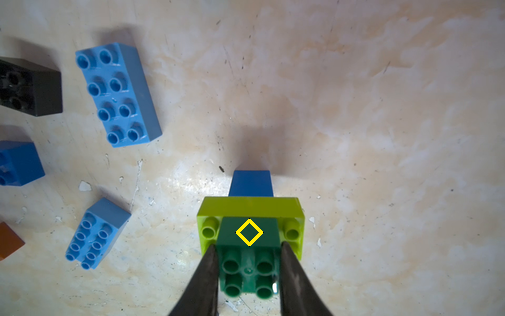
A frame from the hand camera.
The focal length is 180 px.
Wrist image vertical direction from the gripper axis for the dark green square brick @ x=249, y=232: up
